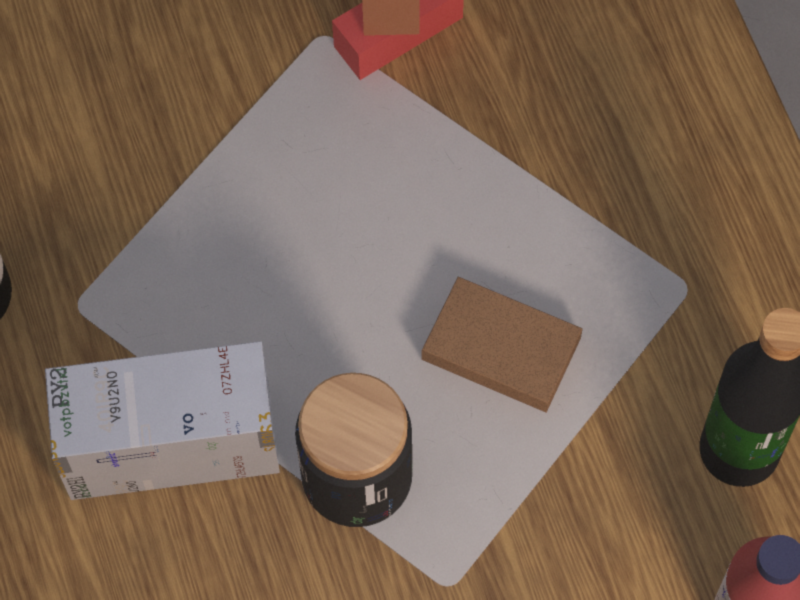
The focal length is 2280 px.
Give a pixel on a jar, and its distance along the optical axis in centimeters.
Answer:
(354, 449), 155.5 centimeters

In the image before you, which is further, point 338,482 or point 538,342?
point 538,342

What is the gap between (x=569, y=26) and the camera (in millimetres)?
1818

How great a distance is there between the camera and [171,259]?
1.739 m

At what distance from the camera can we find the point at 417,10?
5.683ft

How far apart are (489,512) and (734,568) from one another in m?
0.210

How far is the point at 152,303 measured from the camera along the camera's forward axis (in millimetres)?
1725

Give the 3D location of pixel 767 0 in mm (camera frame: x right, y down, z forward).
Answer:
(459, -374, 2846)

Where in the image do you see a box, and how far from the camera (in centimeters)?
(161, 420), 158.7 centimeters

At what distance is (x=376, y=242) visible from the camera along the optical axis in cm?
174.3

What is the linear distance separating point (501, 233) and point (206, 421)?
0.978 ft

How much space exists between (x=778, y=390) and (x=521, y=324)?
0.243 m

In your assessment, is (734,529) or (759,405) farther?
(734,529)

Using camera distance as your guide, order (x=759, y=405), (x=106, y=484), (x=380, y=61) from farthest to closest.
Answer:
(x=380, y=61) → (x=106, y=484) → (x=759, y=405)

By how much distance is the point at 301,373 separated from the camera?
1702 mm

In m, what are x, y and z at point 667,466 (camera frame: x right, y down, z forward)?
(0.196, 0.122, 1.673)

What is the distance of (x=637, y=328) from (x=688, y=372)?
0.167 feet

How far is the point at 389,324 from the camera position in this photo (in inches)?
67.59

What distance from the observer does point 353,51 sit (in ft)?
5.800
